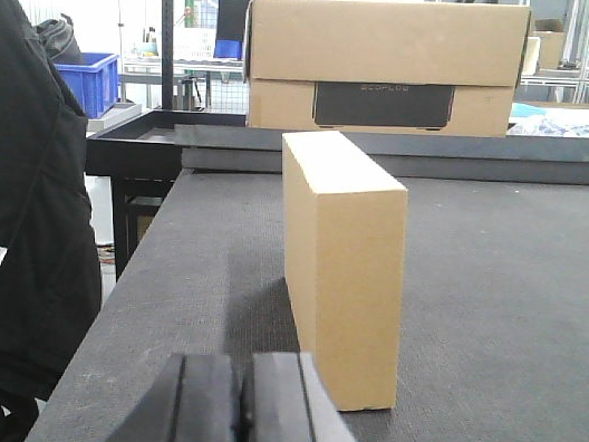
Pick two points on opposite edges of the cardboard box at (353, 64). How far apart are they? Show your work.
True span ≈ 46.4 cm
Edge pixels: (246, 61), (519, 71)
Span in pixels = √((519 − 246)² + (71 − 61)²) = 273 px
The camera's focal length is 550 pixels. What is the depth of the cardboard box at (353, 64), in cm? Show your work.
Distance from the camera = focal length × true span / span in pixels = 550 × 46.4 / 273 = 93.5 cm
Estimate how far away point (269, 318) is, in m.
0.48
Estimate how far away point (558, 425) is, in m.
0.35
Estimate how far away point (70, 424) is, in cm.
35.1
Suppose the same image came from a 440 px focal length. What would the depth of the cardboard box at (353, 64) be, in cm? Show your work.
Distance from the camera = focal length × true span / span in pixels = 440 × 46.4 / 273 = 74.8 cm
